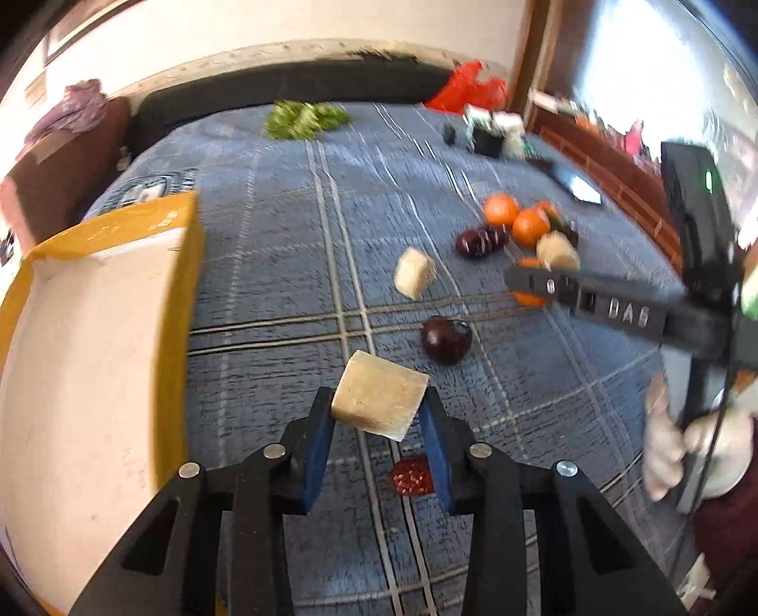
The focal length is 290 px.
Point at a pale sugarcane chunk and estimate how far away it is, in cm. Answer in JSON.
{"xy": [379, 402], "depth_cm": 10.4}
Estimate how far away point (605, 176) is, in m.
0.749
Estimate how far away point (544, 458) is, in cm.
13.0
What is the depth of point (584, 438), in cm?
13.7
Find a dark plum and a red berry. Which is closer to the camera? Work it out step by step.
Dark plum: at (446, 339), depth ≈ 14.8 cm
Red berry: at (411, 476), depth ≈ 11.2 cm
Compare the depths: 11.2 < 14.8
Answer: red berry
